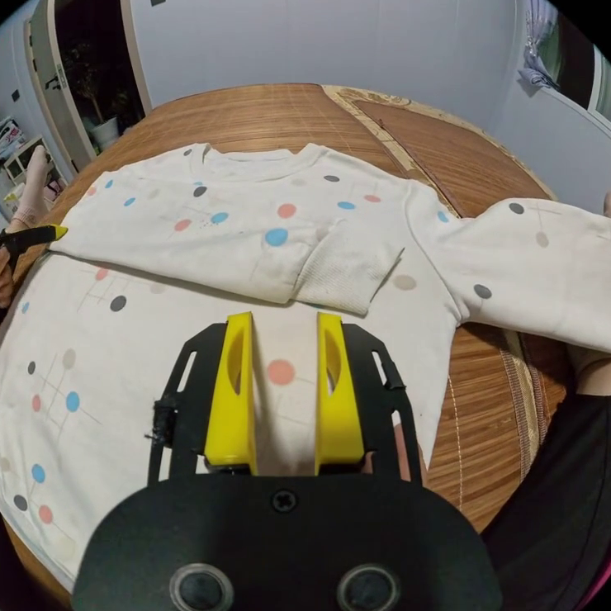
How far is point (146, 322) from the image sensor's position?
177 millimetres

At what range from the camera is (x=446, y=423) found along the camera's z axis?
5.94 inches

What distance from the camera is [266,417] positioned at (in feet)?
0.475

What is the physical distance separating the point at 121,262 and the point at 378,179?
35.7 centimetres

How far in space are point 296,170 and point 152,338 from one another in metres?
0.297

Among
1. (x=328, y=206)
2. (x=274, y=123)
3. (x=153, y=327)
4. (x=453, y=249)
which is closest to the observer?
(x=153, y=327)

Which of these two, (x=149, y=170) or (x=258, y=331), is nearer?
(x=258, y=331)

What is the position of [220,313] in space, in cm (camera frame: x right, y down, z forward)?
(-7.1, 0.6, 18.6)

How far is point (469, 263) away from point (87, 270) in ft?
1.425

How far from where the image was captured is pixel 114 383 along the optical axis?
0.476 feet

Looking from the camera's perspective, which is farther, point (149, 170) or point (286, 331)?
point (149, 170)

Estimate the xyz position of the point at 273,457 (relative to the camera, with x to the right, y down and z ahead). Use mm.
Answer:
(-20, 100, 131)

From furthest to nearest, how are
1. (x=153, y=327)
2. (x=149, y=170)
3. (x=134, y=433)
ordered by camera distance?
1. (x=149, y=170)
2. (x=153, y=327)
3. (x=134, y=433)

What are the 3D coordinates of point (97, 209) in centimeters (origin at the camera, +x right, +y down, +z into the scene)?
(-32.8, -16.5, 25.9)

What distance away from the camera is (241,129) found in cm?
44.6

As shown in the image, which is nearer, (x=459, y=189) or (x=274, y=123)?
(x=459, y=189)

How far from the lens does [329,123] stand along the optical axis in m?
0.477

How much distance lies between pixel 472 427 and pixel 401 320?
0.372ft

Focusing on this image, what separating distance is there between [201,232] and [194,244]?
0.083ft

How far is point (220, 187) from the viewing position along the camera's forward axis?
294 mm

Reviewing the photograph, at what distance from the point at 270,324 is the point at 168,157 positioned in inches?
16.64

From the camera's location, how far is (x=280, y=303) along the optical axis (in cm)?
18.9

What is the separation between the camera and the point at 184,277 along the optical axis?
0.197 m
